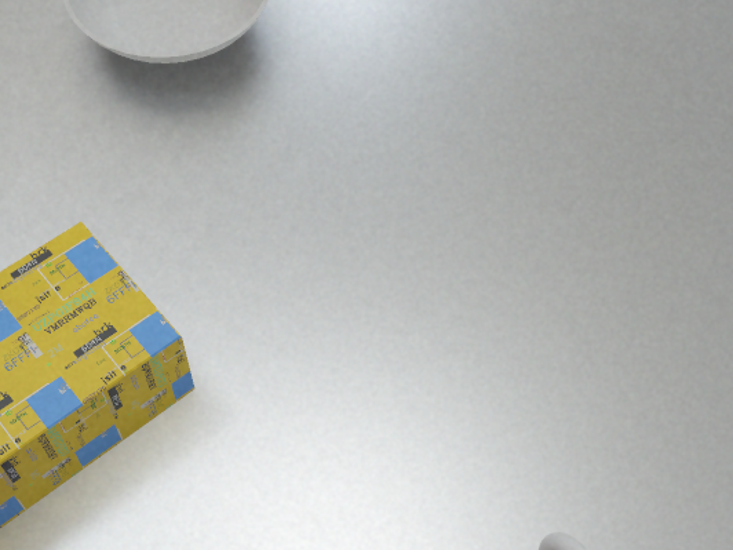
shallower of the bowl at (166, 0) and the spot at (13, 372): the spot at (13, 372)
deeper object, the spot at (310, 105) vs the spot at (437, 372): the spot at (310, 105)
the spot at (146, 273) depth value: 59cm
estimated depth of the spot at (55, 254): 53cm
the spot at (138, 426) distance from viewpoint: 54cm
